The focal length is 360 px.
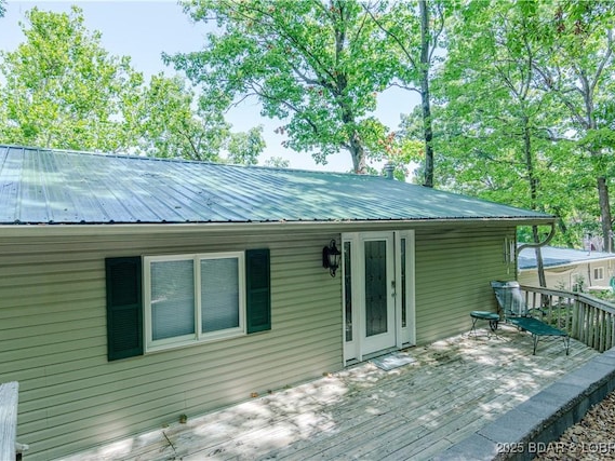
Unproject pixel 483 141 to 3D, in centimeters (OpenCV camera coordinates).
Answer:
(566, -285, 1169)

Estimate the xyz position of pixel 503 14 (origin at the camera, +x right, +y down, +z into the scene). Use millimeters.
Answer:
(5897, -6519, 10965)

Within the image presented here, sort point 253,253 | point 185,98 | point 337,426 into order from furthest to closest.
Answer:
point 185,98
point 253,253
point 337,426

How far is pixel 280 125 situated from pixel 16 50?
38.4 ft

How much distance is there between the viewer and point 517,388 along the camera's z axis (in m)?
4.54

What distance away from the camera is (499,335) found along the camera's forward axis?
22.2 feet

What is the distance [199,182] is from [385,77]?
1137 centimetres

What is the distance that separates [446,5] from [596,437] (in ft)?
42.3

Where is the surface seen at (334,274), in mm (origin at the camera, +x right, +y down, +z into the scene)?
(386, 632, 5183)

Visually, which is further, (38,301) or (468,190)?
(468,190)

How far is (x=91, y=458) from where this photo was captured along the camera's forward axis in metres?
3.36

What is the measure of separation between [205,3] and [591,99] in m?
16.0

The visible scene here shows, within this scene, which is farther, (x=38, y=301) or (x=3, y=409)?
(x=38, y=301)

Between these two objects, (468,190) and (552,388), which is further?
(468,190)

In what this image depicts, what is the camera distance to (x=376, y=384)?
473cm

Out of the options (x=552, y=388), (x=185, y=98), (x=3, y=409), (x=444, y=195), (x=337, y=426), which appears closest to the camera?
(x=3, y=409)

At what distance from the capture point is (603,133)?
8253 millimetres

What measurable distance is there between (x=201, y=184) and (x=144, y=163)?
52.5 inches

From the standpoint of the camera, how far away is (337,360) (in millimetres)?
5230

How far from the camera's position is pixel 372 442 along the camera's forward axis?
346 centimetres

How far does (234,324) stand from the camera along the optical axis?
14.4ft

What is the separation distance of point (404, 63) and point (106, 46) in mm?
14081

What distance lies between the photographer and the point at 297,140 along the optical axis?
54.5 ft
